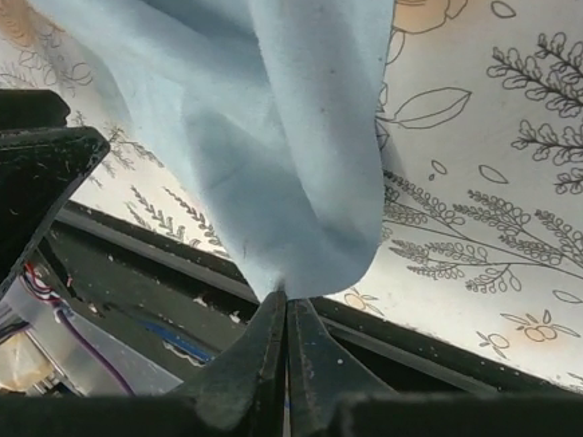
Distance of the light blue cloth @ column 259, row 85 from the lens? Estimated at 14.1 cm.
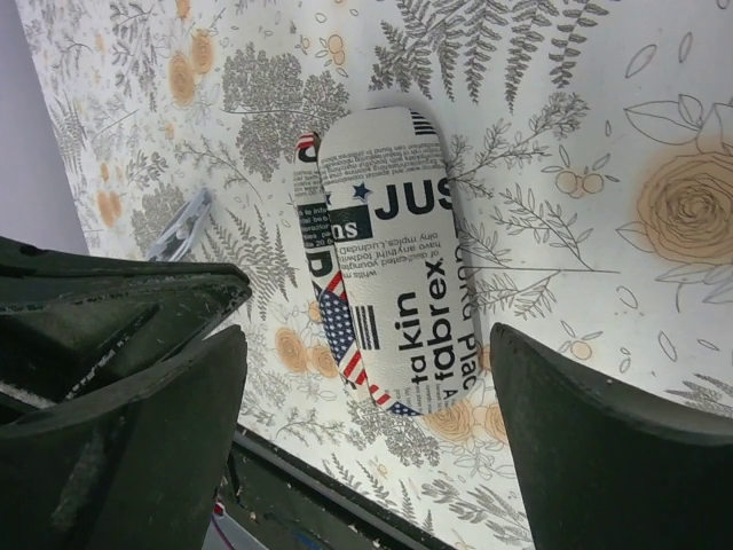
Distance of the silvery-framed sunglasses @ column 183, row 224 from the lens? Estimated at 36.7 cm.
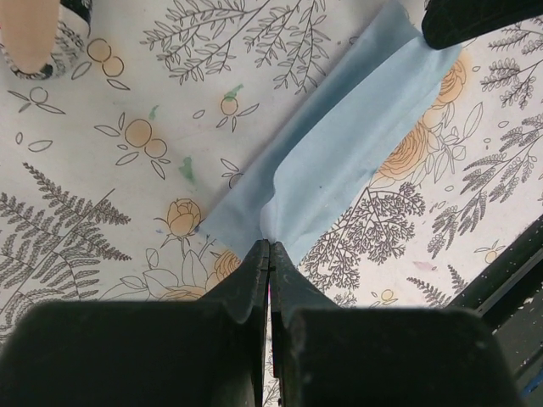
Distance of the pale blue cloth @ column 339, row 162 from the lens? Estimated at 15.8 cm.
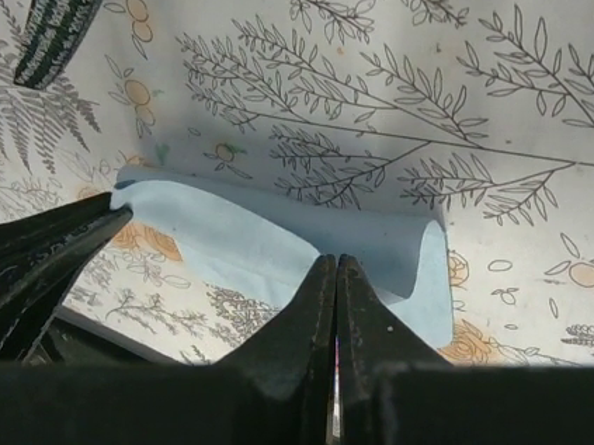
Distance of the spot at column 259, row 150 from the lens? Estimated at 20.1 cm.
